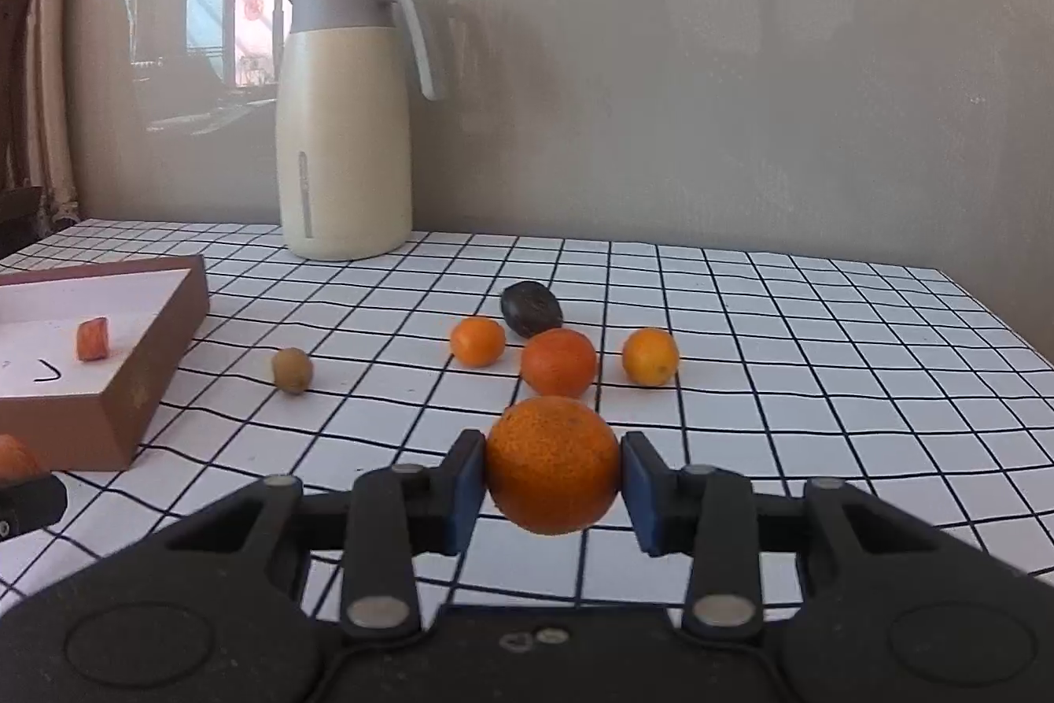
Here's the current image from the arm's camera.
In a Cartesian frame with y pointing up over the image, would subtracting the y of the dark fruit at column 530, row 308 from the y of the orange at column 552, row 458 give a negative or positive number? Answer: negative
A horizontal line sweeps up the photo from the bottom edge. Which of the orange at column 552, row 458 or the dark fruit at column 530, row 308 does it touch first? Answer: the orange
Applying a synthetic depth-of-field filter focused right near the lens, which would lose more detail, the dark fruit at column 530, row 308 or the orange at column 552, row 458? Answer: the dark fruit
